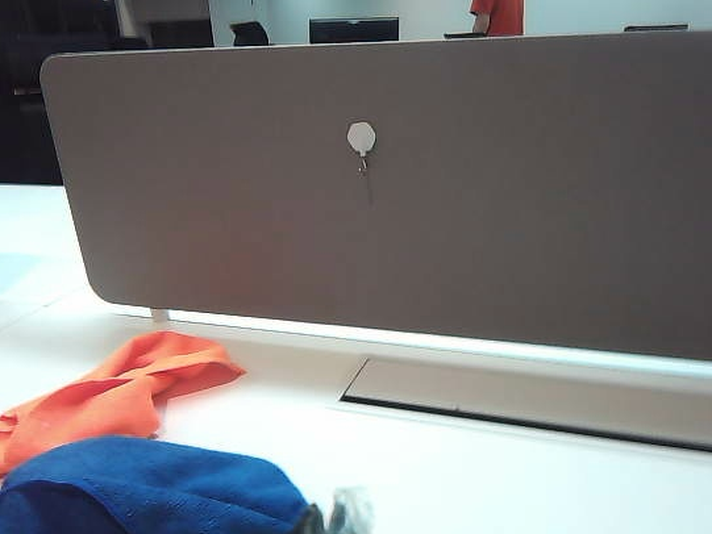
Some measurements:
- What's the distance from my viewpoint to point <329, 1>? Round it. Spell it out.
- Three hundred ninety-nine centimetres
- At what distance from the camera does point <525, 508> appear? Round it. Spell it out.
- Forty-six centimetres
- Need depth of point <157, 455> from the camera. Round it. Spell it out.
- Forty-six centimetres
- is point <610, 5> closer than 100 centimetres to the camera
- No
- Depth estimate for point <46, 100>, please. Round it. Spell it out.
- Seventy-six centimetres
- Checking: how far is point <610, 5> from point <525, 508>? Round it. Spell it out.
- Three hundred fifty-nine centimetres
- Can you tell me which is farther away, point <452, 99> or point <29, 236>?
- Point <29, 236>
